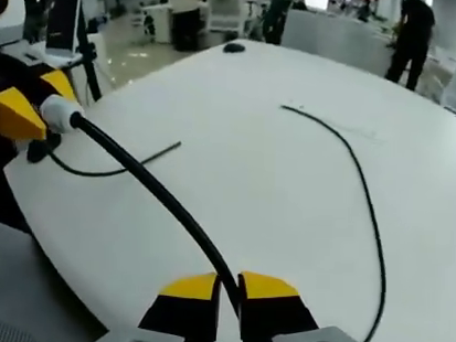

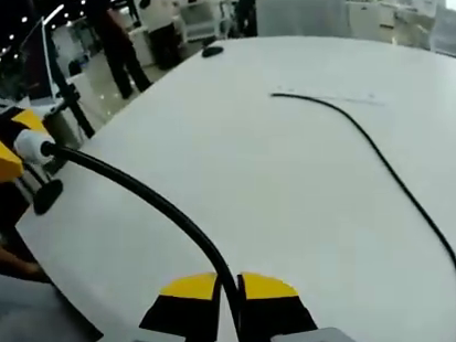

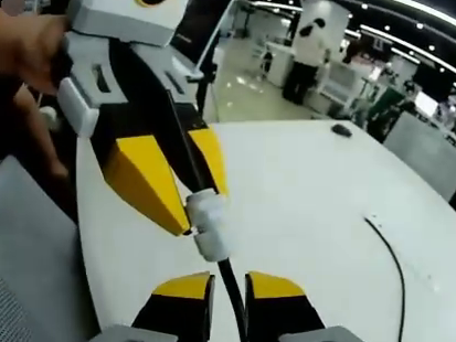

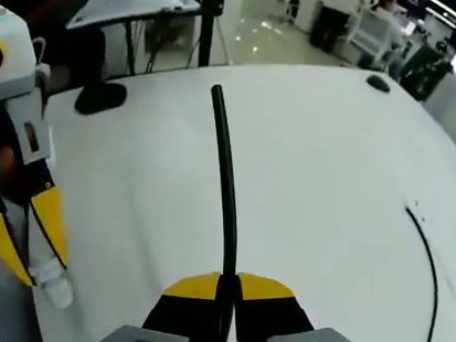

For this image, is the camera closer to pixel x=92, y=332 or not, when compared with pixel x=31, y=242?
Yep
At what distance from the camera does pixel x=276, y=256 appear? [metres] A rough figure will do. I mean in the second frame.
Depth: 0.26 meters.
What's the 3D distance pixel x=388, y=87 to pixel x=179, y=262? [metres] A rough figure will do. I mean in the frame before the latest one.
Best guess: 2.74 meters.
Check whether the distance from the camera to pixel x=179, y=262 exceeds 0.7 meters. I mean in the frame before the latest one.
Nope
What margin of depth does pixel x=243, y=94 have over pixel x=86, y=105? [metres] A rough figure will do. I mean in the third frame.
Roughly 3.23 meters.
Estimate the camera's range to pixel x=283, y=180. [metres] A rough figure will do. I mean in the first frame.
I'd estimate 0.38 meters.
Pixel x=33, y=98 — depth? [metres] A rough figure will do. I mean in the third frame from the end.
0.56 meters.
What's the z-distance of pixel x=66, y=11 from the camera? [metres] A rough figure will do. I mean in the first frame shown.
That's 0.41 meters.
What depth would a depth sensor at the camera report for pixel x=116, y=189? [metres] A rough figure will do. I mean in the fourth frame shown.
Approximately 0.27 meters.
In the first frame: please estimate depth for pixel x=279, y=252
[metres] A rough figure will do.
I'd say 0.29 meters.
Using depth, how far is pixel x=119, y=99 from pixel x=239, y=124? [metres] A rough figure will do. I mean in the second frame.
Straight line: 3.04 meters.
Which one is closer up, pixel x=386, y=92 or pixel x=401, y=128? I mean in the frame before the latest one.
Going with pixel x=401, y=128.
